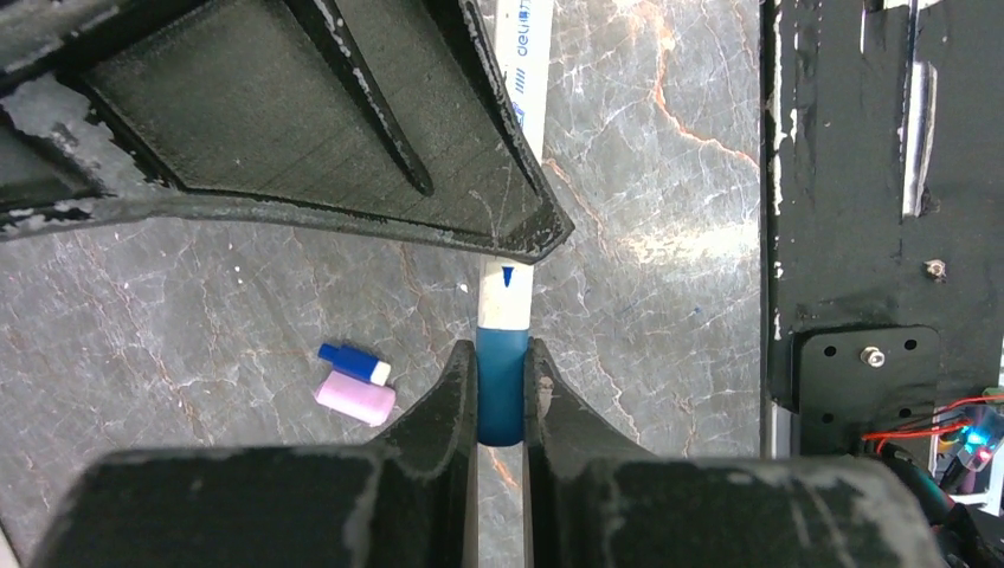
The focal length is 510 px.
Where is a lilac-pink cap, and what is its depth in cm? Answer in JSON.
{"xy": [353, 397], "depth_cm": 28.7}
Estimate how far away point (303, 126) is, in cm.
8.8
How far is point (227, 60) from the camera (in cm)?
8.0
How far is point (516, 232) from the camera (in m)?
0.117
